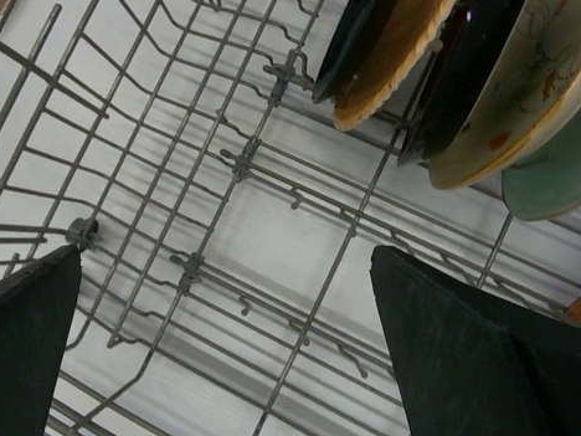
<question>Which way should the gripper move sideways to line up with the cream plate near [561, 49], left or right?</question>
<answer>right</answer>
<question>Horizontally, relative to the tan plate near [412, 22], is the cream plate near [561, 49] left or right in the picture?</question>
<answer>right</answer>
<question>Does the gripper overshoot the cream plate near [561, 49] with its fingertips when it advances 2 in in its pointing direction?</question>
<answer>no</answer>
